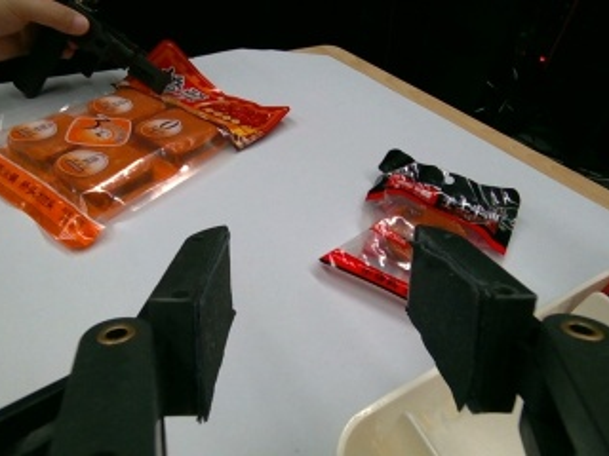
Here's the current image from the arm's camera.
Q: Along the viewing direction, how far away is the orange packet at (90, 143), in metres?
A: I'd say 0.33 metres.
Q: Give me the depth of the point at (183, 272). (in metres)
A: 0.08 metres or so.
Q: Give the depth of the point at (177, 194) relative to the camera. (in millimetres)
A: Close to 330 millimetres.
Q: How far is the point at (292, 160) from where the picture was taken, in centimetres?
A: Depth: 39 centimetres.
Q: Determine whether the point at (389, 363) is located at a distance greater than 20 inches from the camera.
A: no
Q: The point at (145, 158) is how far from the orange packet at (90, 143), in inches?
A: Somewhere around 2 inches.
